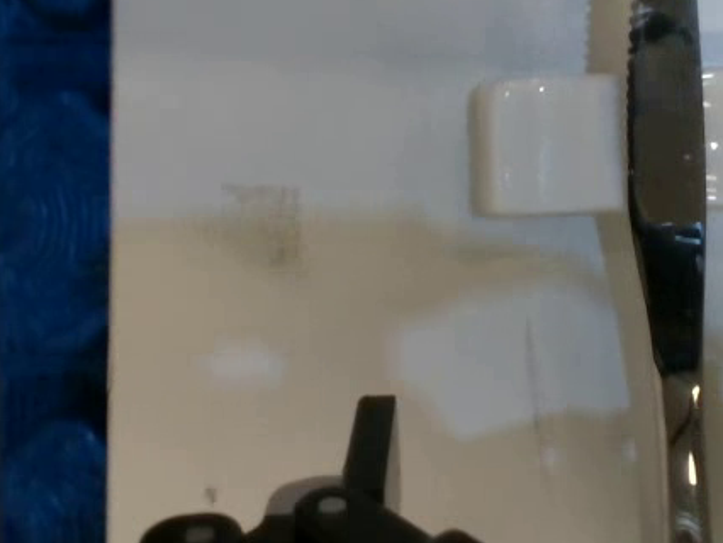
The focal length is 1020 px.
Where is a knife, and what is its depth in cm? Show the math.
Pixel: (666, 141)
Edges: (630, 212), (705, 211)
Span in the image = √((705 - 630)² + (212 - 211)²) = 75 px
Physical span ≈ 1.6 cm
Depth = focal length · physical span / span in the image = 1020 · 1.6 / 75 = 21.8 cm
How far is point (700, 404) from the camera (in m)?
0.24
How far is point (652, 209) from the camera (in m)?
0.23
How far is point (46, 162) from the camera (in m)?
0.45
